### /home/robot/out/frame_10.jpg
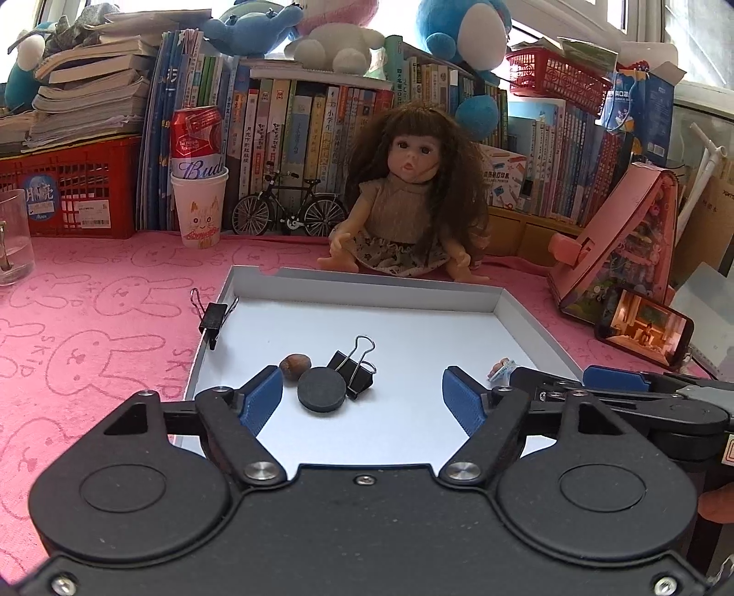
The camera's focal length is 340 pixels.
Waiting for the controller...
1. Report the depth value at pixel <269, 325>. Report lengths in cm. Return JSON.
{"result_cm": 29.4}
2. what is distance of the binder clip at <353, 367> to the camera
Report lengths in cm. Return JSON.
{"result_cm": 24.3}
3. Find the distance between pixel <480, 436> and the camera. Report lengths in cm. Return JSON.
{"result_cm": 7.2}
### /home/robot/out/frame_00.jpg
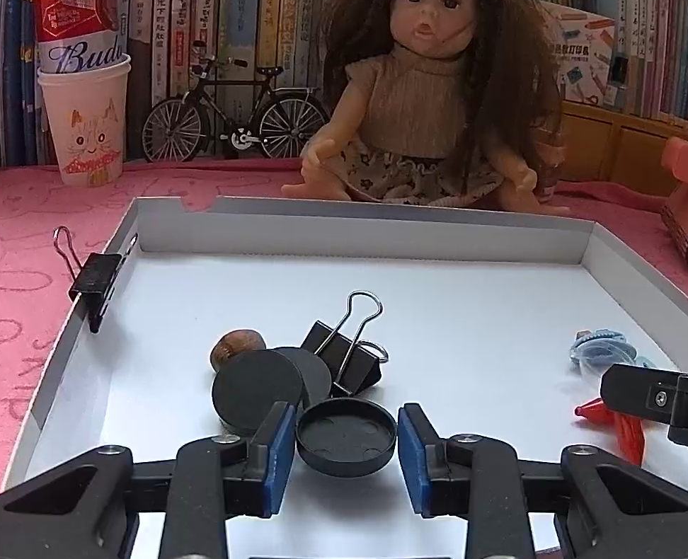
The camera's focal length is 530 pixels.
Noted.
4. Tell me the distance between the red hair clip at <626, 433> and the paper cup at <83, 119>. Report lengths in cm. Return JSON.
{"result_cm": 40.2}
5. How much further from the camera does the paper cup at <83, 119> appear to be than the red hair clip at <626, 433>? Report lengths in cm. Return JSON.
{"result_cm": 16.7}
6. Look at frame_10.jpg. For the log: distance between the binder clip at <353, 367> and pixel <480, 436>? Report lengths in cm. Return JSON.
{"result_cm": 17.6}
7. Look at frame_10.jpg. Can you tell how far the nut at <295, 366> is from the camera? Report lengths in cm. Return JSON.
{"result_cm": 23.2}
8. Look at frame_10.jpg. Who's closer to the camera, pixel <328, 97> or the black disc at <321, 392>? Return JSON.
{"result": "black disc at <321, 392>"}
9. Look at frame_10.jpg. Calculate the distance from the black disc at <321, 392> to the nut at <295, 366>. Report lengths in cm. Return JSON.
{"result_cm": 2.7}
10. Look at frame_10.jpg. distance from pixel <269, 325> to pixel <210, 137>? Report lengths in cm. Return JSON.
{"result_cm": 24.0}
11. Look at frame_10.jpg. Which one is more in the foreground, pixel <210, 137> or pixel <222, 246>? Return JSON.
{"result": "pixel <210, 137>"}
